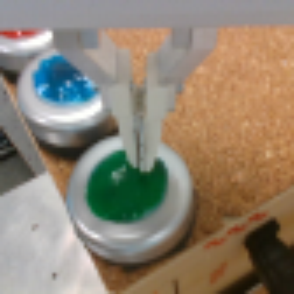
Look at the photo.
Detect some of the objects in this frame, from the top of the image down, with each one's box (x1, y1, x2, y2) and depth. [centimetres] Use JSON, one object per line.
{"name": "wooden board", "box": [42, 28, 294, 290], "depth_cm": 24.7}
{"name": "blue push button", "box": [32, 56, 98, 105], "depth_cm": 21.9}
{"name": "green push button", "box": [88, 150, 168, 224], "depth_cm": 18.1}
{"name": "metal plate", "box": [0, 175, 105, 294], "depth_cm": 66.0}
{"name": "black plastic part", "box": [245, 220, 294, 294], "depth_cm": 26.5}

